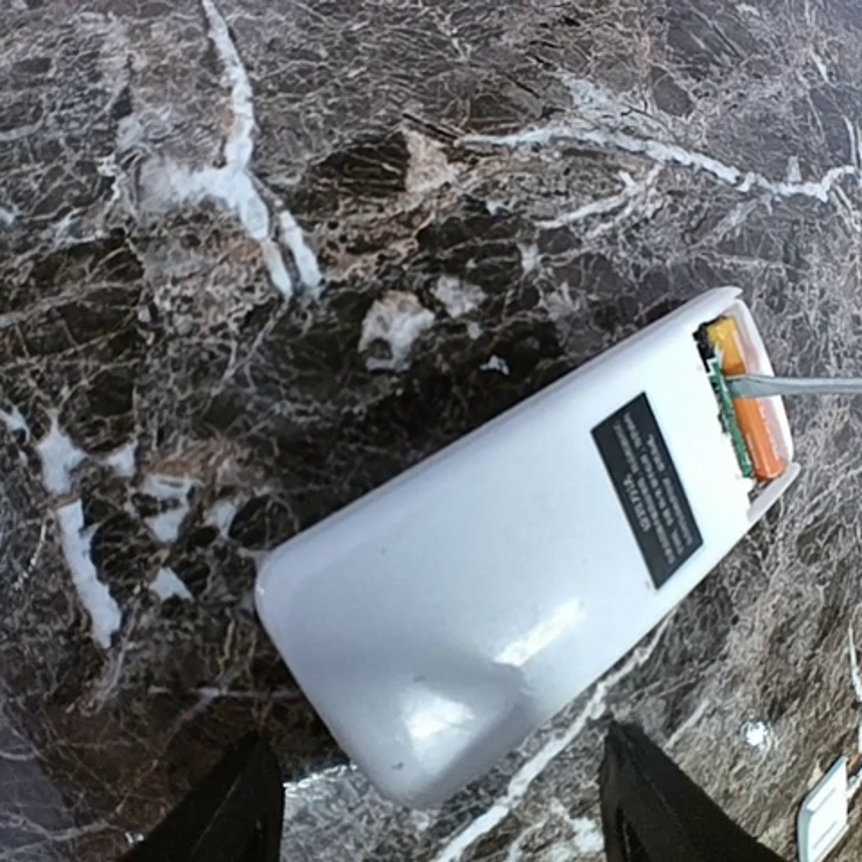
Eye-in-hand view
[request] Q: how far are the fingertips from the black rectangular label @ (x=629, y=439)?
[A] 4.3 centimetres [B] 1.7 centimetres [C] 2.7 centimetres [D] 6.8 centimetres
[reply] D
